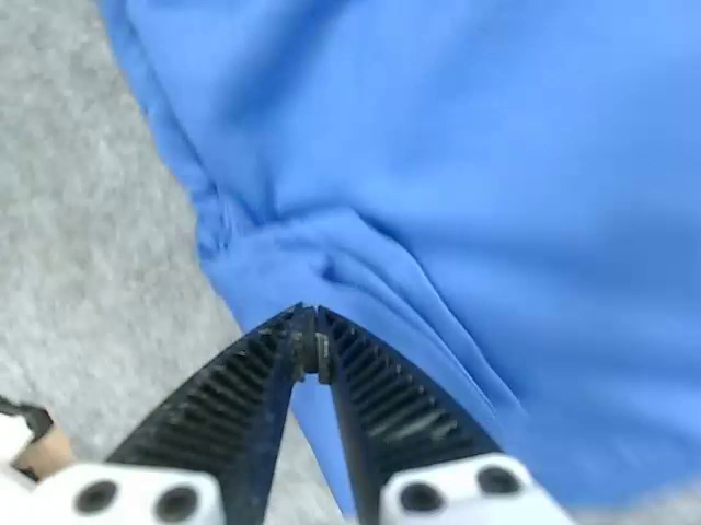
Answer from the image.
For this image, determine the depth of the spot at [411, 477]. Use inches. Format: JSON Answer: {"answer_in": 3}
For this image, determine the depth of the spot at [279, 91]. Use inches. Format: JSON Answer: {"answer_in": 5}
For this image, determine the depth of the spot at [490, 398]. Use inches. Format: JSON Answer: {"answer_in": 7}
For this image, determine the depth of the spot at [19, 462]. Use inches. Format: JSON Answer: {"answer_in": 8}
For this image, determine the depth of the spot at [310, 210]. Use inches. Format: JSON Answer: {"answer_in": 6}
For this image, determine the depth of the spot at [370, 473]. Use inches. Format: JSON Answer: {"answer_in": 3}
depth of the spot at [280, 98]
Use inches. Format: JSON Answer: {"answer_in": 5}
